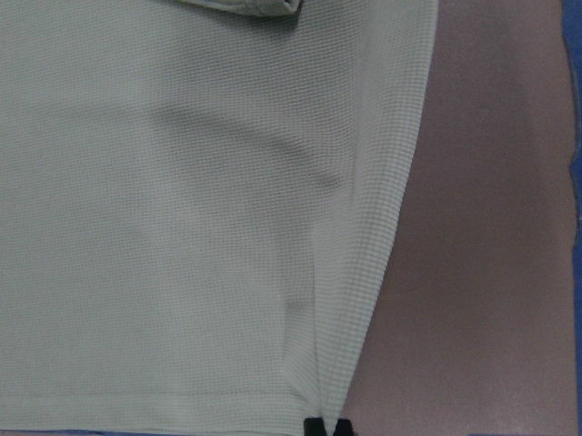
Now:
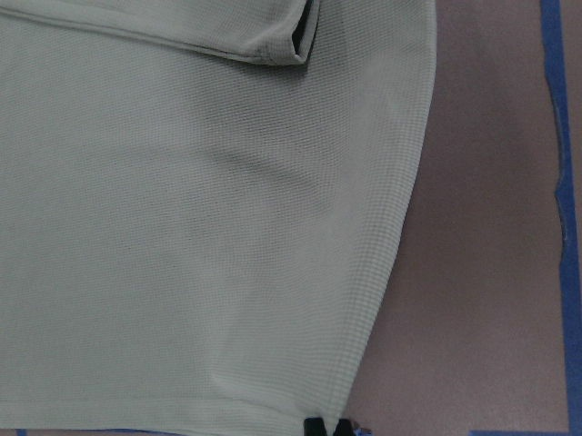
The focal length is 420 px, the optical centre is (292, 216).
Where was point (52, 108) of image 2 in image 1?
[5, 60]
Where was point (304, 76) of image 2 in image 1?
[294, 30]
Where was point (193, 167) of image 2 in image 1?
[165, 131]
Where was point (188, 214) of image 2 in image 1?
[158, 185]
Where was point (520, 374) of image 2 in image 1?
[526, 371]
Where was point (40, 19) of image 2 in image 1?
out of view
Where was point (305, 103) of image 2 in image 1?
[294, 60]
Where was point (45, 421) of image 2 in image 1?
out of view
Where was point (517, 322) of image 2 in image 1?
[525, 313]
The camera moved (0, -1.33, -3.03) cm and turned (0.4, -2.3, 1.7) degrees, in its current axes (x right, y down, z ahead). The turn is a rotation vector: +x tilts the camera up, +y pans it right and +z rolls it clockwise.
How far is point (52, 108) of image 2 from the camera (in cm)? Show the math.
Match in image 1: (5, 60)
Lens distortion: small
Without the rotation = (5, 60) rotated by (-0.4, 2.3, -1.7) degrees = (25, 75)
Shift in y = 75 - 108 = -33 px
Pixels from centre = 75 - 216 = -141 px
Depth = (focal length * move down - pixels from centre * move ahead) / shift = (420 * (-1.33) - (-141) * (-3.03)) / (-33) = (-558.6 - 427.23) / (-33) = -985.83 / (-33) = 29.9 cm
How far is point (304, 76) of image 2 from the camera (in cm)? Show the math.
Match in image 1: (294, 30)
Lens distortion: small
Without the rotation = (294, 30) rotated by (-0.4, 2.3, -1.7) degrees = (305, 33)
Shift in y = 33 - 76 = -43 px
Pixels from centre = 33 - 216 = -183 px
Depth = (focal length * move down - pixels from centre * move ahead) / shift = (420 * (-1.33) - (-183) * (-3.03)) / (-43) = (-558.6 - 554.49) / (-43) = -1113.09 / (-43) = 25.9 cm
